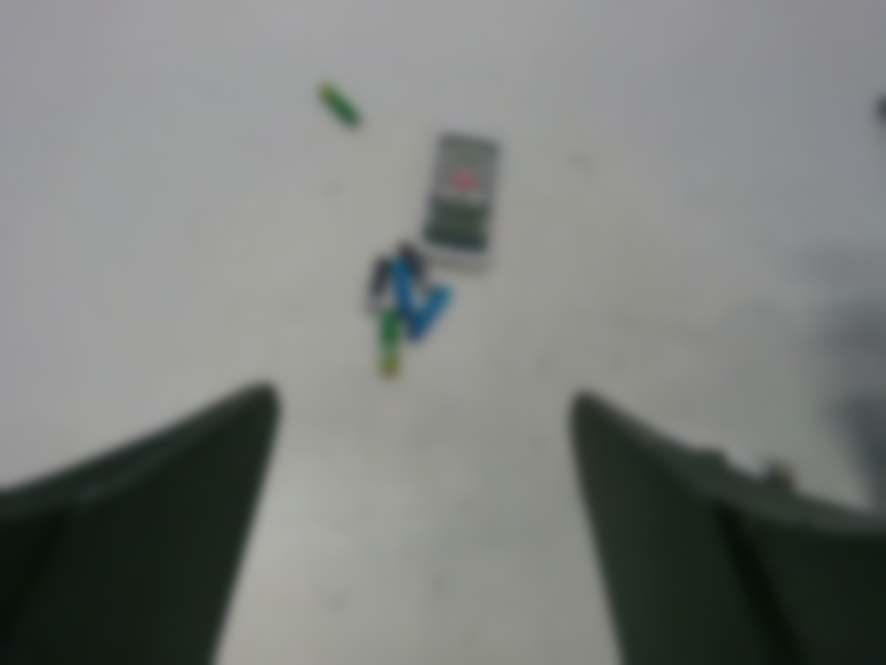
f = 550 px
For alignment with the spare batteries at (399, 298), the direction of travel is left.
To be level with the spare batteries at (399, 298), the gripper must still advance 16.3cm.
